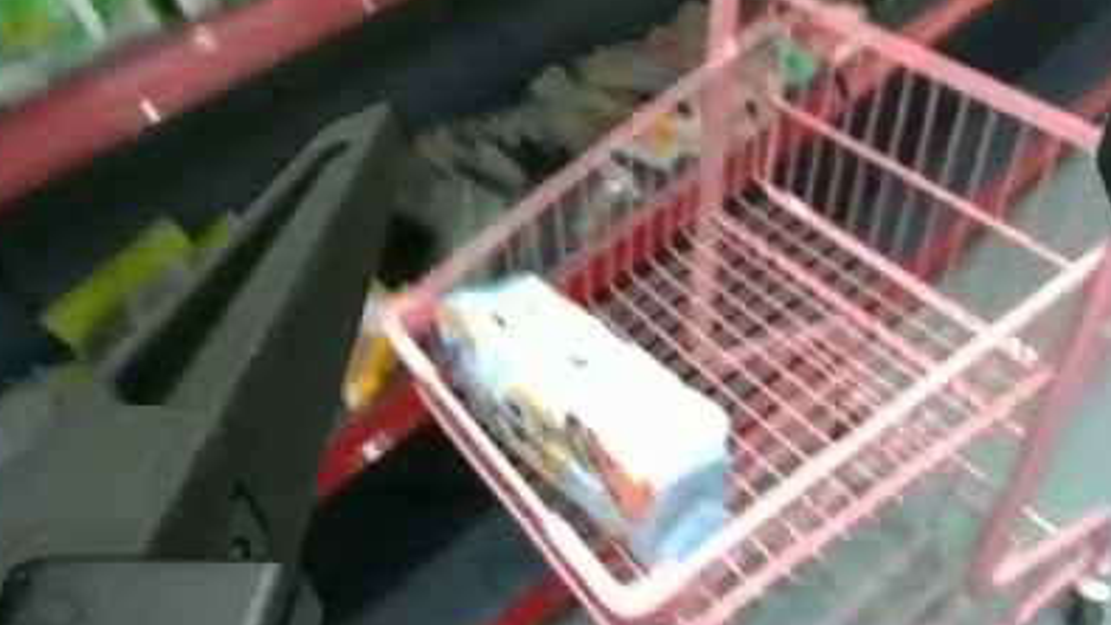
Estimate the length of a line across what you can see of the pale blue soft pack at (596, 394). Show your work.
Actual size ≈ 11.1 cm
Edges: (535, 468), (636, 346)
Size in pixels = √((636 − 535)² + (468 − 346)²) = 158 px
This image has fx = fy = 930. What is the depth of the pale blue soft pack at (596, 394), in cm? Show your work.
Distance = focal length × actual size ÷ size in pixels = 930 × 11.1 ÷ 158 = 65.3 cm
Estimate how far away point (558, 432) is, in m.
0.617
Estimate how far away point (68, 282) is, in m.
0.909
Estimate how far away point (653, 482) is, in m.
0.570
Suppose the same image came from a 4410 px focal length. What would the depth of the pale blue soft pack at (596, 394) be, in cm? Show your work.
Distance = focal length × actual size ÷ size in pixels = 4410 × 11.1 ÷ 158 = 309.8 cm
